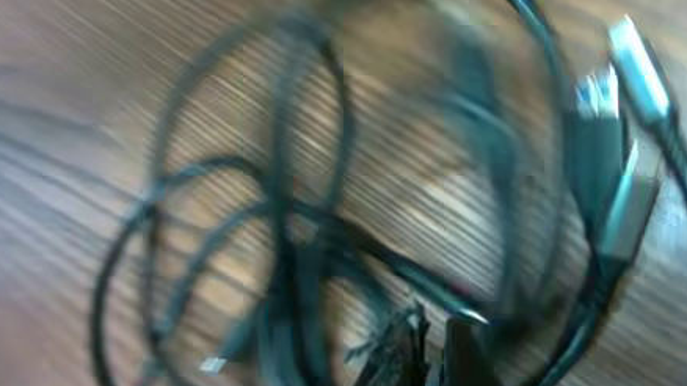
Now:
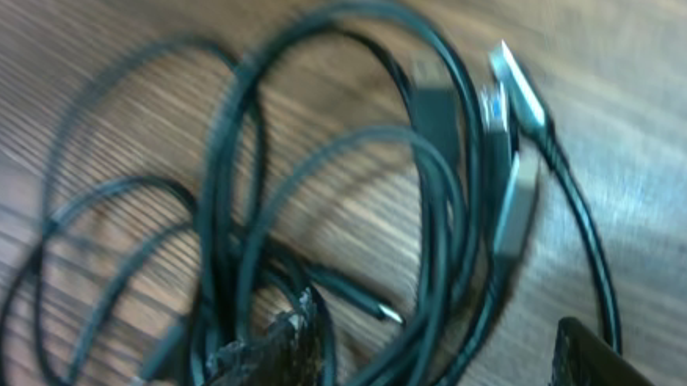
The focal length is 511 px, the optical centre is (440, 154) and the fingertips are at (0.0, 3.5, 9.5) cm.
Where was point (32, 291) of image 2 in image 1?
[126, 265]
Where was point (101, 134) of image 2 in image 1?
[190, 113]
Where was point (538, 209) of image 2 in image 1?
[654, 211]
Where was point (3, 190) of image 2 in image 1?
[99, 163]
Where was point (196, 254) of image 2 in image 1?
[265, 236]
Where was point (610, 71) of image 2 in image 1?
out of view
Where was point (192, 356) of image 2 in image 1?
[259, 342]
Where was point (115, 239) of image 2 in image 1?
[197, 215]
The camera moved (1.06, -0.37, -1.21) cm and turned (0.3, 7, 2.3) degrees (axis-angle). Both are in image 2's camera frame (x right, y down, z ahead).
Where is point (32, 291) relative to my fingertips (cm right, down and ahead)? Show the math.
Match in image 1: (126, 265)
Lens distortion: small
With the camera's turn undone = (126, 265) rotated by (-0.3, -7, -2.3) degrees = (37, 293)
Disparity in x = 37 - 32 = 5 px, too small to triangulate
Depth ≈ 20.5 cm
Right of the camera ≈ -16.6 cm
Down from the camera ≈ 5.6 cm
Offset = (right, down, depth) - fingertips = (-16.6, 5.6, 20.5) - (0.0, 3.5, 9.5) = (-16.6, 2.1, 11.0) cm
Between the fingers? no
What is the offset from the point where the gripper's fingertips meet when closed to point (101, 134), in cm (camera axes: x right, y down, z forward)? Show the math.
Match in image 1: (190, 113)
Lens distortion: small
With the camera's turn undone = (190, 113) rotated by (-0.3, -7, -2.3) degrees = (106, 125)
Disparity in y = 125 - 134 = -9 px, too small to triangulate
Depth ≈ 21.3 cm
Right of the camera ≈ -14.3 cm
Down from the camera ≈ -0.9 cm
Offset = (right, down, depth) - fingertips = (-14.3, -0.9, 21.3) - (0.0, 3.5, 9.5) = (-14.3, -4.4, 11.8) cm
Between the fingers? no
